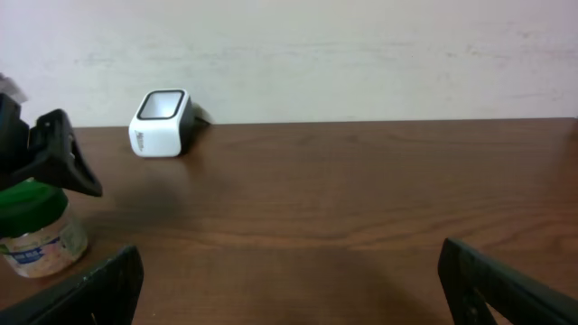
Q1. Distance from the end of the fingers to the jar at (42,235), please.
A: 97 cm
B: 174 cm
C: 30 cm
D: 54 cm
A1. C

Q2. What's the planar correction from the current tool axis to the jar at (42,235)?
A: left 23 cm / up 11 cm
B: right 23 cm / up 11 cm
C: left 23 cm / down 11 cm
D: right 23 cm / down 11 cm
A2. C

